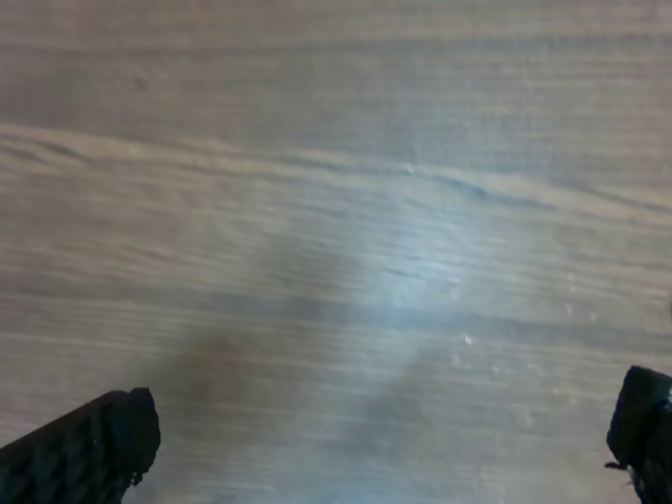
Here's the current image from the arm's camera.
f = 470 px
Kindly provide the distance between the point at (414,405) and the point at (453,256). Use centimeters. 7 cm
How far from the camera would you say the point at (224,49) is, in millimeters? 240 mm
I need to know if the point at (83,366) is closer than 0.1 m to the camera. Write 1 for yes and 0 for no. 0
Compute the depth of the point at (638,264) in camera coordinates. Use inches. 9 in
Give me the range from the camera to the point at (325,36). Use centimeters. 24 cm
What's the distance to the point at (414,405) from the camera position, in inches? 9 in
